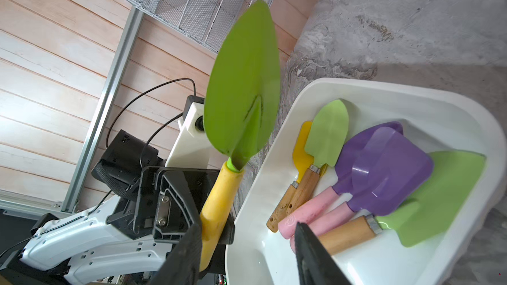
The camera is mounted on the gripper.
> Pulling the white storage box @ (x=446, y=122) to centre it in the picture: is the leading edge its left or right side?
left
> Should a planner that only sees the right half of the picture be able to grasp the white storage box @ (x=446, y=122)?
yes
